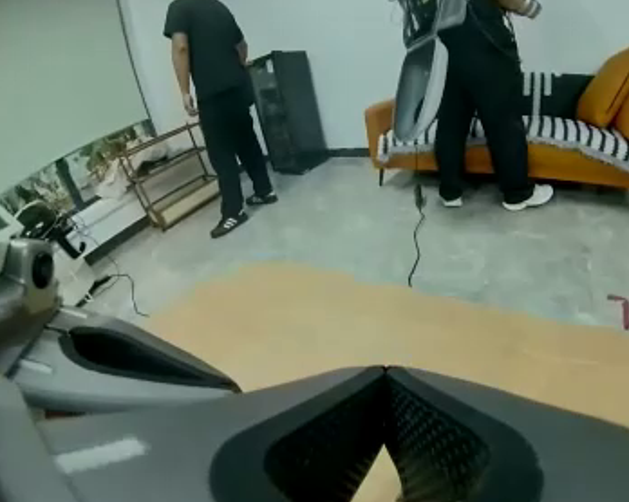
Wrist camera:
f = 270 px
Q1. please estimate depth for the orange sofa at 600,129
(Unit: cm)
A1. 78.7cm

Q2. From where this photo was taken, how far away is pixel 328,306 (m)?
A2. 0.383m

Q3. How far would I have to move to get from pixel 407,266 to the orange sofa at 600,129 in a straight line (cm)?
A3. 121.4cm

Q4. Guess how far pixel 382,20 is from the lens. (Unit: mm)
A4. 1580mm

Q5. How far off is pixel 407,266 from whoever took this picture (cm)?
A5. 105.7cm

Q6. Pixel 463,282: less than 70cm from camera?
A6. No

